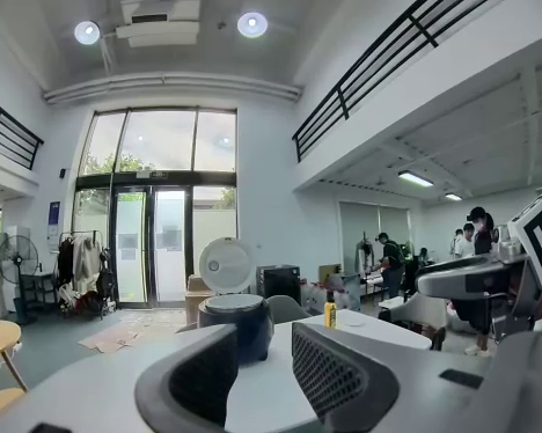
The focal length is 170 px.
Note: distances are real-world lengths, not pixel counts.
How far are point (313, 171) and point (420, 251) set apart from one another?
19.852ft

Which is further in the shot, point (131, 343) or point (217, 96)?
point (217, 96)

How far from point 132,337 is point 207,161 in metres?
4.10

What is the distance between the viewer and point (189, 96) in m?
4.20

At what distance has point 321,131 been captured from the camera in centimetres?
390.8

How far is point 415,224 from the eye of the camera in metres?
6.08

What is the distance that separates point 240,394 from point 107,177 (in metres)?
5.24

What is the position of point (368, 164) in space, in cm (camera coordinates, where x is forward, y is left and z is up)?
(367.8, -218.4, 119.3)

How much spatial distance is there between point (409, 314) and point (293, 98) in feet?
19.02

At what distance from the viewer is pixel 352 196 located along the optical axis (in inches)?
204.98

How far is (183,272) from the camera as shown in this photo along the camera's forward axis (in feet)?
11.94

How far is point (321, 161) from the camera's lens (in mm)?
3299

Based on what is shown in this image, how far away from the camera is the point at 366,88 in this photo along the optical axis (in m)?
2.65

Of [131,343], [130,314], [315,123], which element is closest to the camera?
[131,343]

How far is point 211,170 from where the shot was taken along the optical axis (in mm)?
4322

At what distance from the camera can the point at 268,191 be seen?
4351mm

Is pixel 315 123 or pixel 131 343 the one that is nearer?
pixel 131 343

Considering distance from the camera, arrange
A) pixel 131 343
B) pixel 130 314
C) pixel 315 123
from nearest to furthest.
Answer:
1. pixel 131 343
2. pixel 130 314
3. pixel 315 123

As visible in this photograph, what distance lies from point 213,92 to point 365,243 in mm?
6030

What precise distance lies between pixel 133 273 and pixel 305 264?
4.15 meters

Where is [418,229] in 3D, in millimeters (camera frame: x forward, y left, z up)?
(6084, -6079, -392)

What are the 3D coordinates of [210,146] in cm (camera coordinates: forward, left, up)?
(445.4, 159.1, 188.9)
